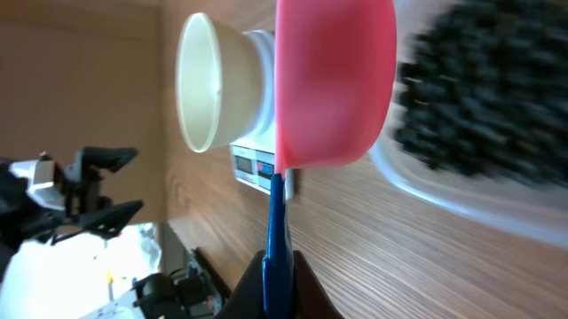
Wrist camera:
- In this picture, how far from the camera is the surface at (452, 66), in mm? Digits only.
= 152
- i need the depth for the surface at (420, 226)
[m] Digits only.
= 0.232
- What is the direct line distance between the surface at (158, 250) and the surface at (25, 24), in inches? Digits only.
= 65.1
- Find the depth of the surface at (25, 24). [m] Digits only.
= 0.850
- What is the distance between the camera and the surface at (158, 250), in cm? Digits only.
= 210.0
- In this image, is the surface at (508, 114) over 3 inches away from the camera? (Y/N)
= Y.
